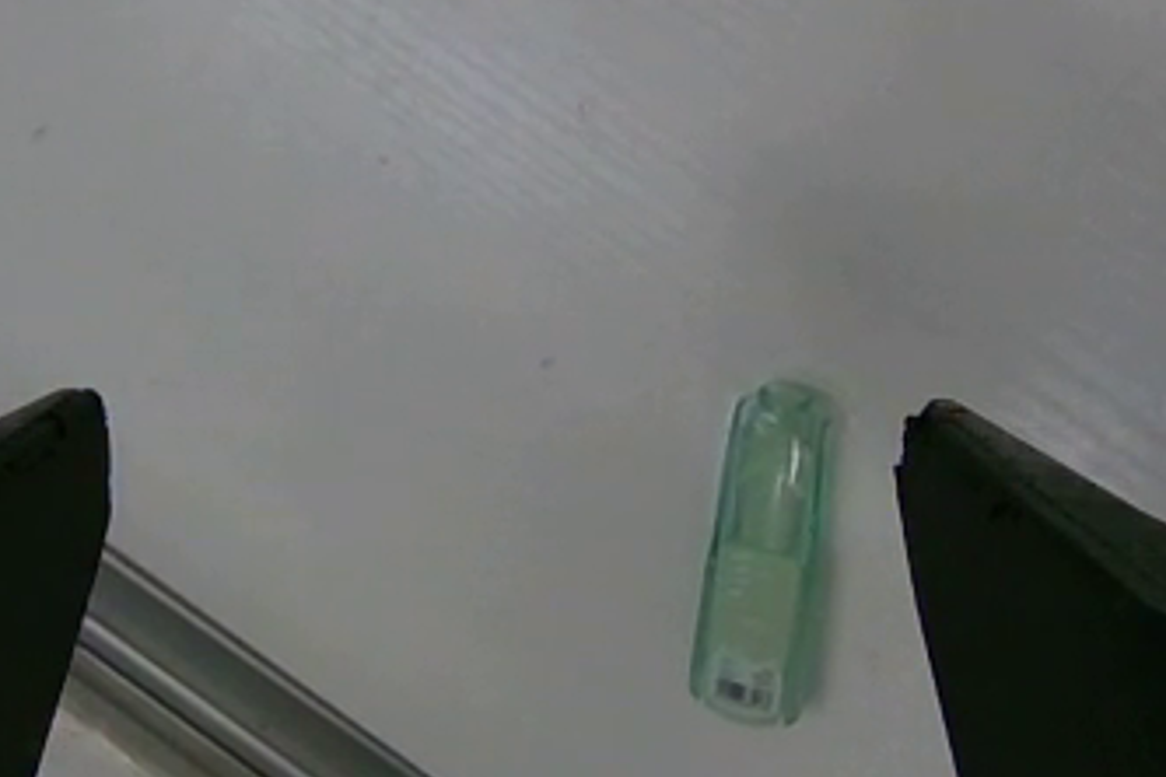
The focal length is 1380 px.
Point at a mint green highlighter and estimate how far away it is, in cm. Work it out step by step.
Pixel: (751, 642)
Edges: (712, 546), (820, 558)
Apparent size = sqrt((820 - 712)^2 + (558 - 546)^2) = 109 px
True size ≈ 2.4 cm
Distance = focal length * true size / apparent size = 1380 * 2.4 / 109 = 30.4 cm
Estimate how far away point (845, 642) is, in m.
0.315
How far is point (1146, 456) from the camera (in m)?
0.273
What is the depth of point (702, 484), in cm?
31.5
